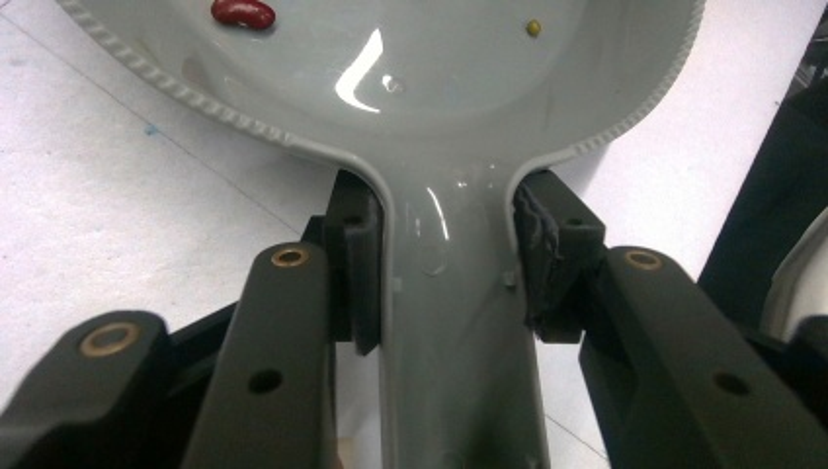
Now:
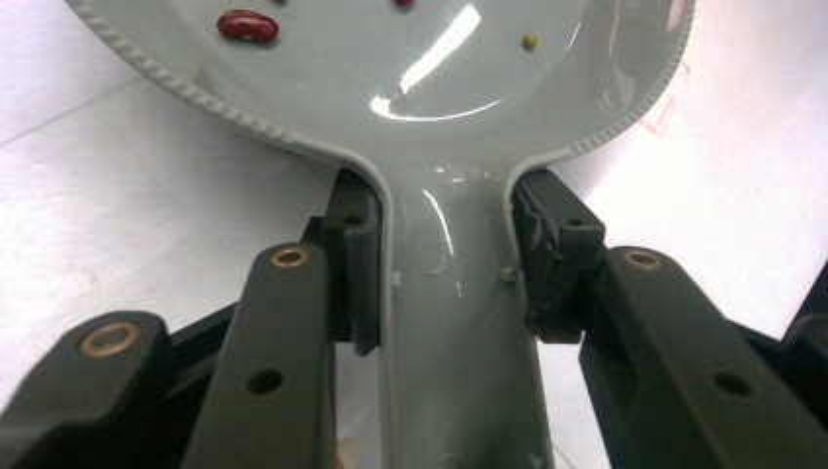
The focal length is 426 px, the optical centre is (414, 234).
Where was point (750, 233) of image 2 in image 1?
[691, 117]
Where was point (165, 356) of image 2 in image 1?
on the gripper
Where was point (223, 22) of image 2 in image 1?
moved
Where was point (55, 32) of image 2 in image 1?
out of view
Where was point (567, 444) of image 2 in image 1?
hidden
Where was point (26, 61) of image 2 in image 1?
out of view
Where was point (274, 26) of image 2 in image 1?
moved
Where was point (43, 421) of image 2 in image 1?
on the gripper
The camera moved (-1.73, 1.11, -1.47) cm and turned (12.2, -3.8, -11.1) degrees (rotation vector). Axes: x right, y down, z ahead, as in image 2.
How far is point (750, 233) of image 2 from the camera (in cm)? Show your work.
Match in image 1: (691, 117)
Lens distortion: small
With the camera's turn undone = (691, 117) rotated by (-12.2, 3.8, 11.1) degrees = (735, 266)
Parallax in y = 266 − 233 = 33 px
Pixels from centre = 266 − 234 = 32 px
Depth = (focal length × move down − pixels from centre × move ahead) / parallax = (426 × 1.11 − 32 × (-1.47)) / 33 = (472.86 − (-47.04)) / 33 = 519.9 / 33 = 15.8 cm
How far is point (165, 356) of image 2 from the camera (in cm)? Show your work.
Match in image 1: it moves with the camera, so can't triangulate
Estimated depth ≈ 5.7 cm
